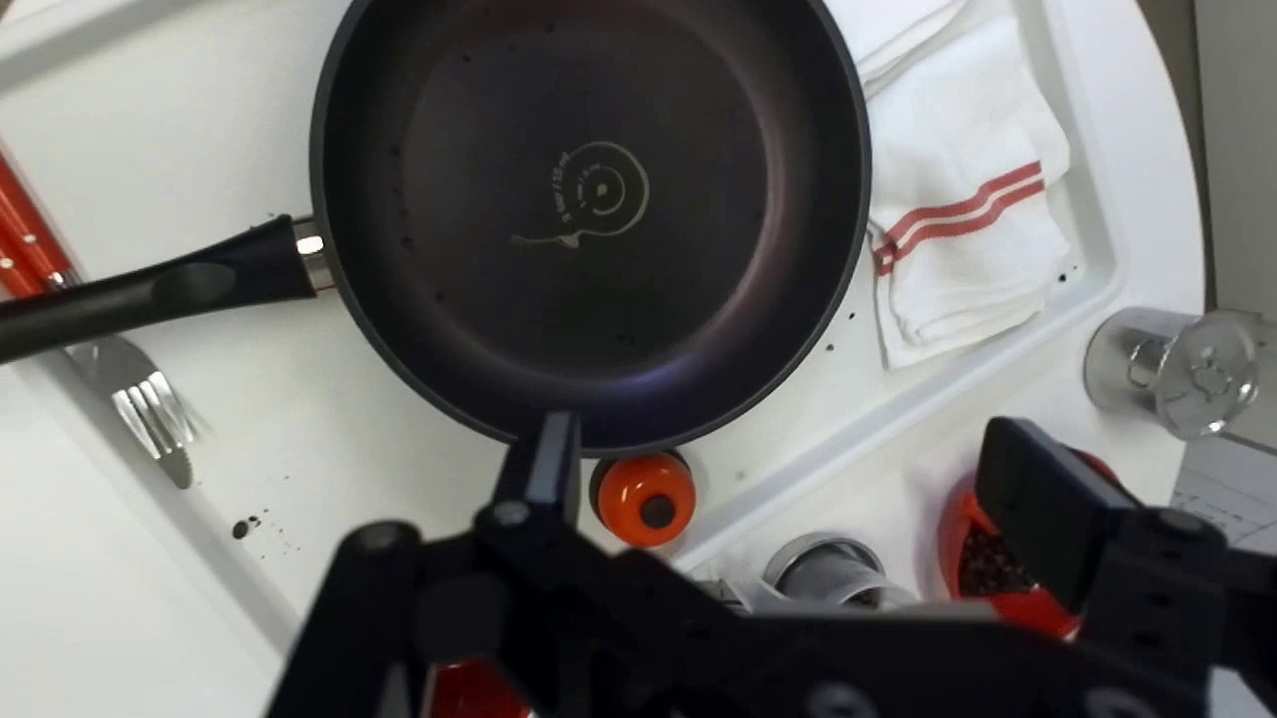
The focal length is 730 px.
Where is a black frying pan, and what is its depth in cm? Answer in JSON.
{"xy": [592, 156], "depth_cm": 42.7}
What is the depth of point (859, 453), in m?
0.52
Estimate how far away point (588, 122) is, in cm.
42.3
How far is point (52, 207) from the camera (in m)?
0.37
